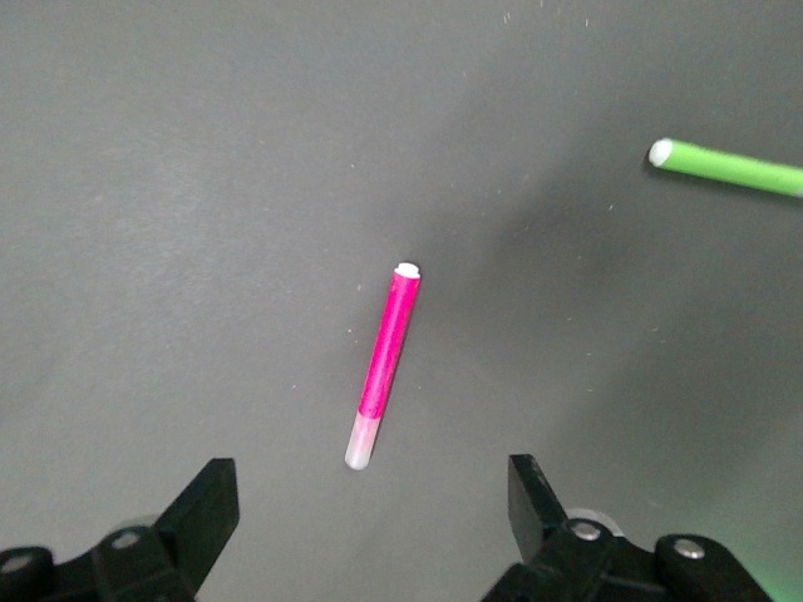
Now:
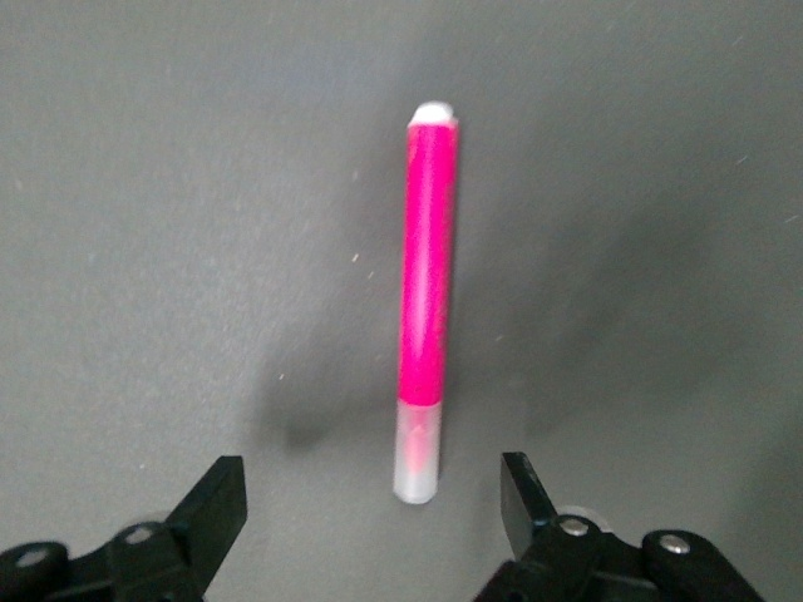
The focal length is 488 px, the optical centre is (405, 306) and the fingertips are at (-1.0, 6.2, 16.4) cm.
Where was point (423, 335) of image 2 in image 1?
[378, 384]
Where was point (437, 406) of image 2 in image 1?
[378, 419]
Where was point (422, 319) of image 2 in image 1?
[379, 375]
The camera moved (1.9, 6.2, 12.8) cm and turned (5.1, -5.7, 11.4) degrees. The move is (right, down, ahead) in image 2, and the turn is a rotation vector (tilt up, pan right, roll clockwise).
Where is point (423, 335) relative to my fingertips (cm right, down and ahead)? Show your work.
Match in image 1: (378, 384)
Lens distortion: small
Corrected for the turn = (378, 384) rotated by (-5.1, 5.7, -11.4) degrees = (447, 428)
Parallax in y = 428 - 335 = 93 px
Pixels from centre = 428 - 306 = 122 px
Depth = (focal length * move down - pixels from centre * move ahead) / parallax = (488 * 6.2 - 122 * 12.8) / 93 = (3025.6 - 1561.6) / 93 = 1464 / 93 = 15.7 cm
Right of the camera = (x - centre x) * depth / focal length = (423 - 405) * 15.7 / 488 = 0.6 cm
Down from the camera = (y - centre y) * depth / focal length = (335 - 306) * 15.7 / 488 = 0.9 cm
From the fingertips = (right, down, depth) - fingertips = (0.6, 0.9, 15.7) - (-1.0, 6.2, 16.4) = (1.6, -5.3, -0.7) cm
Between the fingers? no
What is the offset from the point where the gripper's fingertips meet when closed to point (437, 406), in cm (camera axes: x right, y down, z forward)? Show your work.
Match in image 1: (378, 419)
Lens distortion: small
Corrected for the turn = (378, 419) rotated by (-5.1, 5.7, -11.4) degrees = (454, 464)
Parallax in y = 464 - 406 = 58 px
Pixels from centre = 464 - 306 = 158 px
Depth = (focal length * move down - pixels from centre * move ahead) / parallax = (488 * 6.2 - 158 * 12.8) / 58 = (3025.6 - 2022.4) / 58 = 1003.2 / 58 = 17.3 cm
Right of the camera = (x - centre x) * depth / focal length = (437 - 405) * 17.3 / 488 = 1.1 cm
Down from the camera = (y - centre y) * depth / focal length = (406 - 306) * 17.3 / 488 = 3.5 cm
From the fingertips = (right, down, depth) - fingertips = (1.1, 3.5, 17.3) - (-1.0, 6.2, 16.4) = (2.1, -2.7, 0.9) cm
Between the fingers? no
